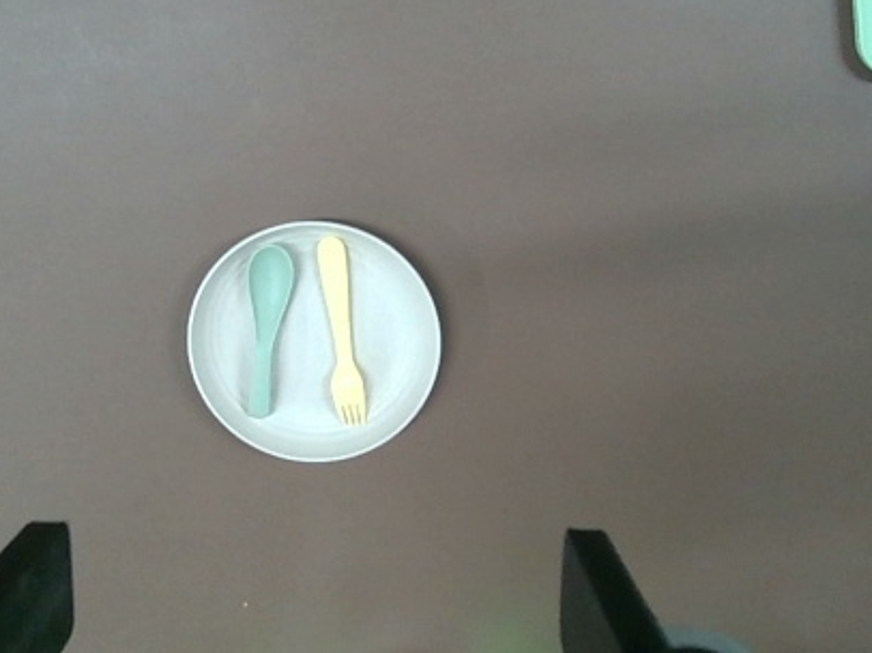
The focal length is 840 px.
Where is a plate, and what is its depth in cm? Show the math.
Location: (396, 327)
Endpoints: (187, 341), (439, 341)
Size in the image = 439 - 187 = 252 px
Physical size: about 20.0 cm
Distance = focal length * physical size / size in the image = 840 * 20.0 / 252 = 66.7 cm
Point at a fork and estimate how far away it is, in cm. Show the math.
Location: (349, 387)
Endpoints: (328, 236), (352, 424)
Size in the image = sqrt((352 - 328)^2 + (424 - 236)^2) = 190 px
Physical size: about 15.7 cm
Distance = focal length * physical size / size in the image = 840 * 15.7 / 190 = 69.4 cm
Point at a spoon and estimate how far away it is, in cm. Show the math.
Location: (271, 265)
Endpoints: (269, 413), (272, 246)
Size in the image = sqrt((272 - 269)^2 + (413 - 246)^2) = 167 px
Physical size: about 14.1 cm
Distance = focal length * physical size / size in the image = 840 * 14.1 / 167 = 70.9 cm
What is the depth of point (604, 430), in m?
0.699
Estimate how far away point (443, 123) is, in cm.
64.1
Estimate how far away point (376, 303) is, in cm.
67.1
